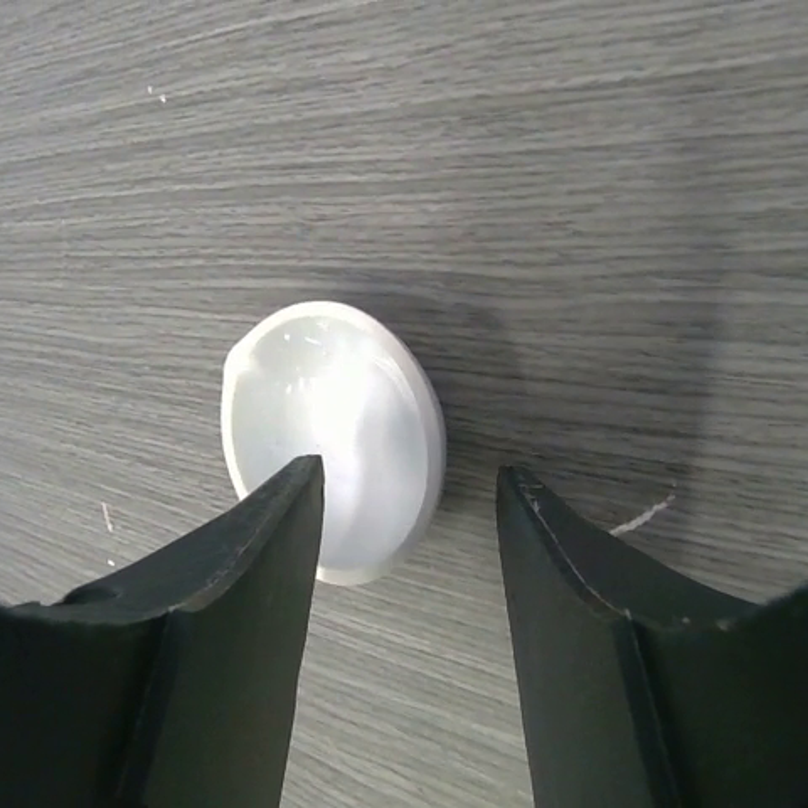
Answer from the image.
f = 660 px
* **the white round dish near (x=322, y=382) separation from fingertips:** 3.1 centimetres.
